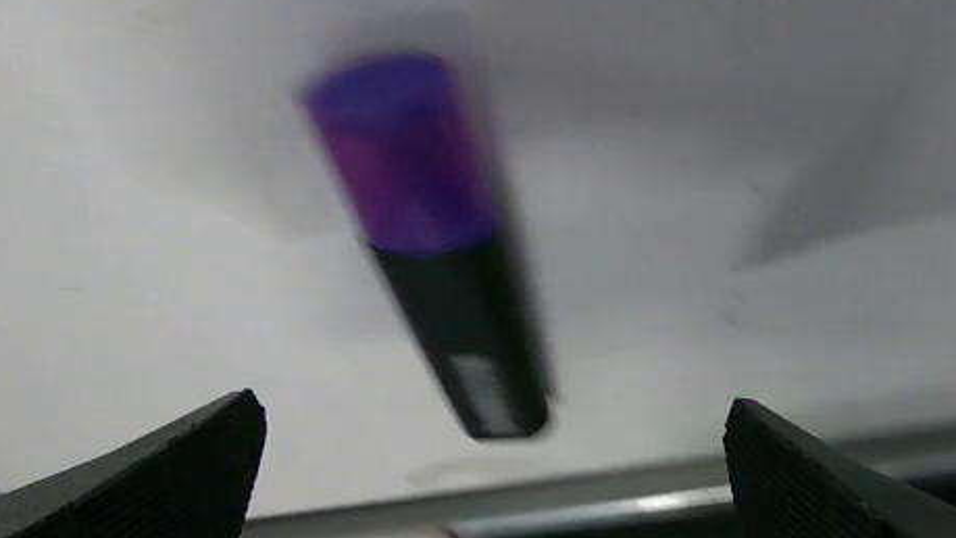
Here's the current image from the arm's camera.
Side of the purple highlighter at 388,115 with respect to the end effector: left or right?
Answer:
Left
